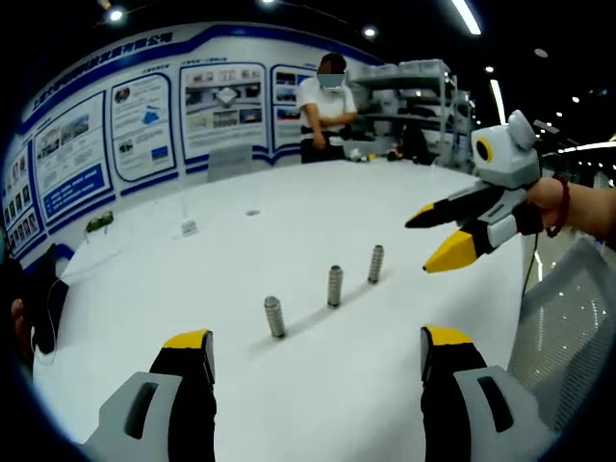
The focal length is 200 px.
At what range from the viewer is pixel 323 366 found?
172mm

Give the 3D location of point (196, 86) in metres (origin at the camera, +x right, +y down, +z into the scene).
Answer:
(-1.158, -1.492, 1.369)

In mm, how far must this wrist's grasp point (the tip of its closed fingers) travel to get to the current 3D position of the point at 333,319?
120

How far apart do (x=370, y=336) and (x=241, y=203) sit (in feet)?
1.76

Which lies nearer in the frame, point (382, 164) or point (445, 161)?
point (382, 164)

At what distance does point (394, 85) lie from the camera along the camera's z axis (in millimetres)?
2135

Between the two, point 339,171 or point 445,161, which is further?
point 445,161

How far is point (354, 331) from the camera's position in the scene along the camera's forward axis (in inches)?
8.22

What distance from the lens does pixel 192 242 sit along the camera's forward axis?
0.40 m

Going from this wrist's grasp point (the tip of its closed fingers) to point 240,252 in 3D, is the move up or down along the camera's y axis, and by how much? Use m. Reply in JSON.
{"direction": "up", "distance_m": 0.028}

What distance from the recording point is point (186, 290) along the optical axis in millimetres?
265

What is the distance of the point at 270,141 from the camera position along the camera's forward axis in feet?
7.09

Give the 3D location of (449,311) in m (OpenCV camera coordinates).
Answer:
(0.180, 0.100, 0.214)

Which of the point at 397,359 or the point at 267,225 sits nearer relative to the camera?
the point at 397,359

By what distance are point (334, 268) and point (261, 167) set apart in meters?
2.27

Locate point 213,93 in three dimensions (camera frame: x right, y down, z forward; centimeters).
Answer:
(-101.7, -144.7, 151.8)

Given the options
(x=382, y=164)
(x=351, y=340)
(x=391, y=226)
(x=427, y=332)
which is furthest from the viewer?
(x=382, y=164)

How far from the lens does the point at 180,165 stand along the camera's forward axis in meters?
1.65

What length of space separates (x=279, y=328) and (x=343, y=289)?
0.361 feet

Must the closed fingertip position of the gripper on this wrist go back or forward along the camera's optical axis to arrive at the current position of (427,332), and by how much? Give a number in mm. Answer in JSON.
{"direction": "back", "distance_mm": 25}

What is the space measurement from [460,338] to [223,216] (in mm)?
555

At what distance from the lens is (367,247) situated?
14.27 inches

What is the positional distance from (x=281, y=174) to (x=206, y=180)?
4.537ft

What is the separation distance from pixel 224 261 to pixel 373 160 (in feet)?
4.60

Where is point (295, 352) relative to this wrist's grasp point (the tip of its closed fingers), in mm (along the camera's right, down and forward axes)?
(-22, 63, 71)

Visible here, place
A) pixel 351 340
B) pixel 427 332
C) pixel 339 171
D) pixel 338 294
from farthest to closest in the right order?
pixel 339 171
pixel 338 294
pixel 351 340
pixel 427 332

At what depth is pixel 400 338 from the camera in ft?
0.63
